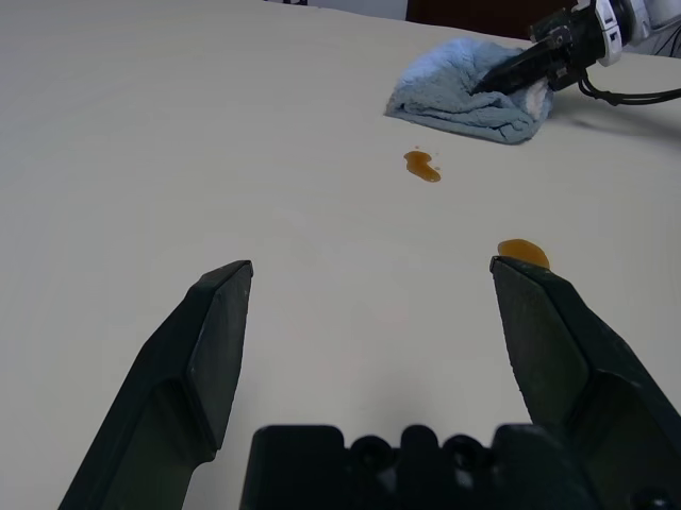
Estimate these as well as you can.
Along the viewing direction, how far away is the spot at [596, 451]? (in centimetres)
7.9 centimetres
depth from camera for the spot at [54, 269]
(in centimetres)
23.5 centimetres
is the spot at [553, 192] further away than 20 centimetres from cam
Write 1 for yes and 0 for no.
1
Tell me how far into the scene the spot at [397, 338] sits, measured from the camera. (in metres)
0.218 metres
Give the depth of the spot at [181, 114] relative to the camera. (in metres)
0.394 metres
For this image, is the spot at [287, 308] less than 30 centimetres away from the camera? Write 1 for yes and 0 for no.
1
